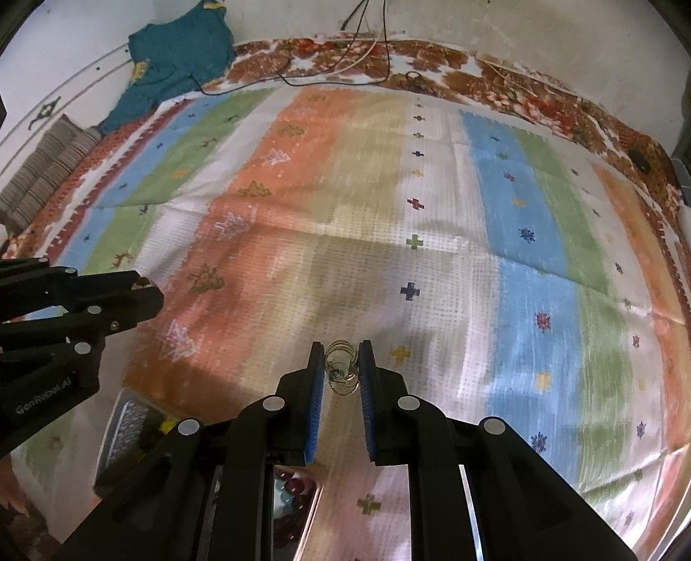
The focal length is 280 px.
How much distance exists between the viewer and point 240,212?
0.289 metres

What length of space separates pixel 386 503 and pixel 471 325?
15.8 centimetres

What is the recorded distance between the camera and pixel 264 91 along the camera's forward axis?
0.480 m

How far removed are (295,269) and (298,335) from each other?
64 mm

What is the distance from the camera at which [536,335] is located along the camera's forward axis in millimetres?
211

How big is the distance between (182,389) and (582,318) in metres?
0.401

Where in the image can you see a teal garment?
[180,59]

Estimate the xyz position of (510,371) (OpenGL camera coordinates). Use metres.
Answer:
(0.141, -0.077, -0.198)

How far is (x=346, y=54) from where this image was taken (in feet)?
1.894

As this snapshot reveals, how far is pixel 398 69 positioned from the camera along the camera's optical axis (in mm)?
537

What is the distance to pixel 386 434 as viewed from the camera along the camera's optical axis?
0.070 metres

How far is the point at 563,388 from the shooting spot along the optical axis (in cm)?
18.6

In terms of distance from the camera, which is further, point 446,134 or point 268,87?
point 268,87

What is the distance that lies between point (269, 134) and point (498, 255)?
0.362m

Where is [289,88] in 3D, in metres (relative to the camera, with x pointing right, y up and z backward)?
(-0.119, 0.412, -0.481)

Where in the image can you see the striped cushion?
(44,176)

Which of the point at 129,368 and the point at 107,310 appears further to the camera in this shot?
the point at 129,368

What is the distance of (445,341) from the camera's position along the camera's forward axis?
0.697ft

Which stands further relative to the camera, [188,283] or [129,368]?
[188,283]
